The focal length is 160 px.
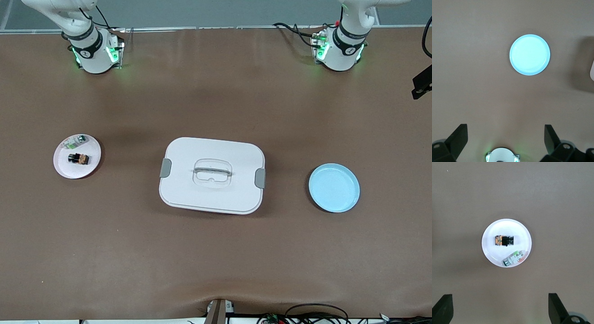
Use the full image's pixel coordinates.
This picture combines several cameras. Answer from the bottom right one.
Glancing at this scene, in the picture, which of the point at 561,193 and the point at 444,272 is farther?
the point at 444,272

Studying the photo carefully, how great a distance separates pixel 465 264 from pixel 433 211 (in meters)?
0.236

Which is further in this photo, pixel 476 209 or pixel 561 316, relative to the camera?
pixel 476 209

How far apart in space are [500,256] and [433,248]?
10.29 inches

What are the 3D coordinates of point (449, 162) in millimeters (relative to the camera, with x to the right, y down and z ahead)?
(-226, -284, 559)

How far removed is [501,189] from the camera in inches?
22.79

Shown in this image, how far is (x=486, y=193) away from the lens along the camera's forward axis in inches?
22.92

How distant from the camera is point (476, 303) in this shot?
675mm

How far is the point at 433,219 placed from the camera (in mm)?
602

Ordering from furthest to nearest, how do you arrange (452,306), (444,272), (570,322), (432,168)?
(444,272) → (432,168) → (452,306) → (570,322)

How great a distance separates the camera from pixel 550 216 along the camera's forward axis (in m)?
0.600

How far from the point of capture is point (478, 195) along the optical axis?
0.583 metres

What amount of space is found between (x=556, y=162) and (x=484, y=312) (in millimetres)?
643

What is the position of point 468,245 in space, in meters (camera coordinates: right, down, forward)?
(-0.171, 0.008, 0.623)

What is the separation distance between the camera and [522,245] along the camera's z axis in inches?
24.44

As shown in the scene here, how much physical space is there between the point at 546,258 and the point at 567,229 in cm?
13.9

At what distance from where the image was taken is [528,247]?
24.12 inches

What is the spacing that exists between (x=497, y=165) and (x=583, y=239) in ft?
1.375

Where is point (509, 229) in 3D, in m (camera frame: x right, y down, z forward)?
(-0.013, -0.052, 0.609)

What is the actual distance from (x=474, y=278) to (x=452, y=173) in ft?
1.315

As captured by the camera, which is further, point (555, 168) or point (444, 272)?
point (444, 272)

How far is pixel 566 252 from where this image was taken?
24.77 inches

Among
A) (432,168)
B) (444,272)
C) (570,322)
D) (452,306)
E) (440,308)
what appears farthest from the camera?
(444,272)
